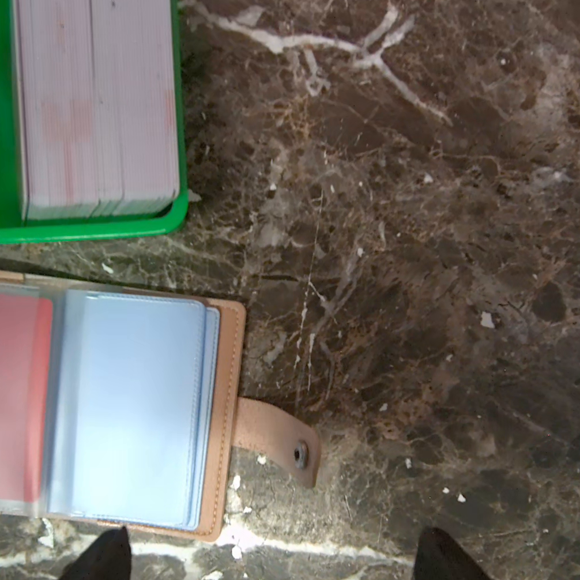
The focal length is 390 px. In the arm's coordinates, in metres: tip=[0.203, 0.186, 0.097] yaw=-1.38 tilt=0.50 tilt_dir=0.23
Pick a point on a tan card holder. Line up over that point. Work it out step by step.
Tan card holder: pixel (249, 425)
Where the gripper would land: (274, 451)
Gap right in the picture ~ -0.012 m
Gap up in the picture ~ 0.011 m
Picture right, in the arm's axes = (cos(yaw), sin(yaw)) = (cos(-1.38), sin(-1.38)) = (0.190, -0.982)
Picture up, in the arm's axes = (-sin(yaw), cos(yaw)) = (0.982, 0.190)
Move = gap right * picture right + gap up * picture up = -0.012 * (0.190, -0.982) + 0.011 * (0.982, 0.190) = (0.009, 0.014) m
Target = tip + move = (0.203, 0.186) + (0.009, 0.014) = (0.212, 0.200) m
Distance to move = sqrt(0.009**2 + 0.014**2) = 0.017 m
Lined up already (within 0.02 m)? 0.017 < 0.02, so yes
